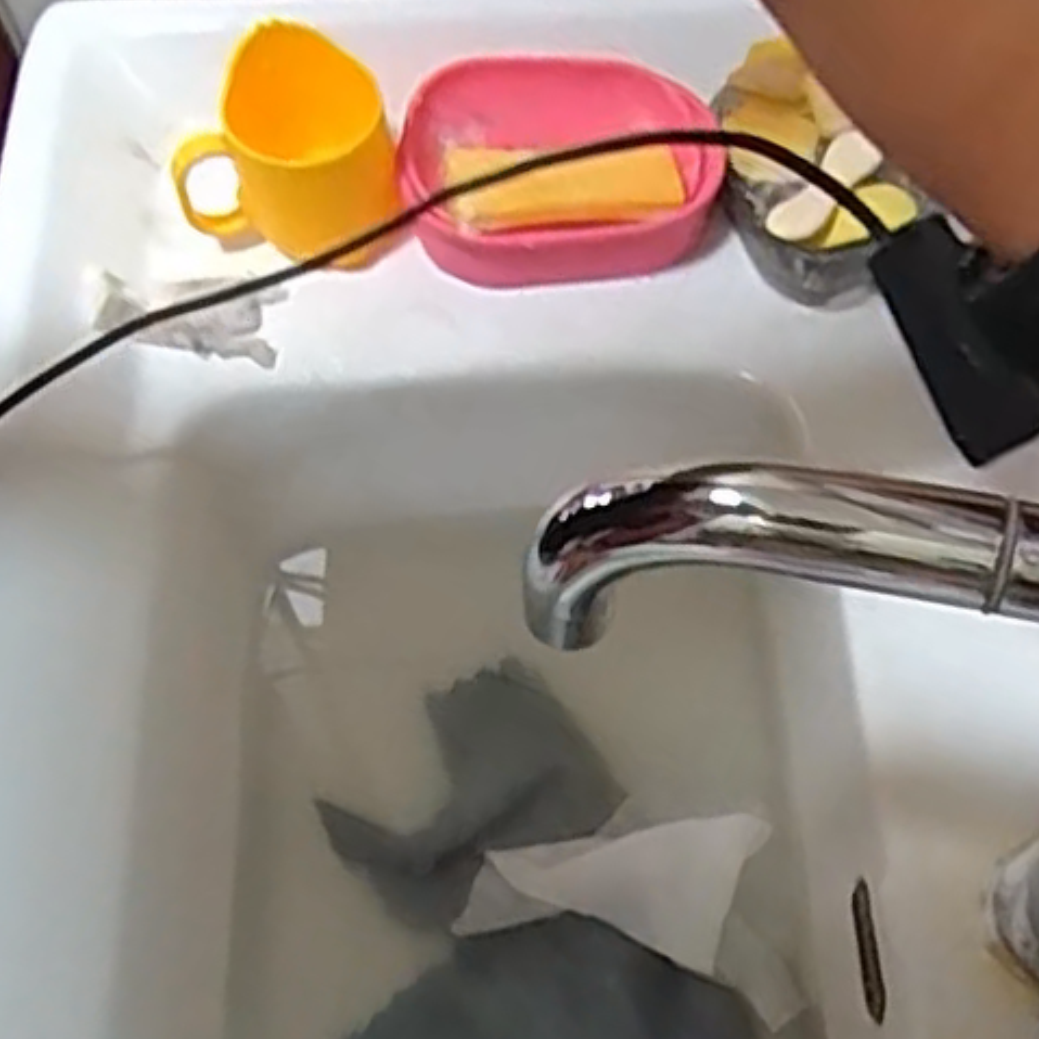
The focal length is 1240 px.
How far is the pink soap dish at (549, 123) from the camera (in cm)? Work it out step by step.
Edges: (397, 172), (725, 172)
Physical size: about 16.3 cm
Size in the image = 725 - 397 = 328 px
Distance from the camera = focal length * physical size / size in the image = 1240 * 16.3 / 328 = 61.6 cm
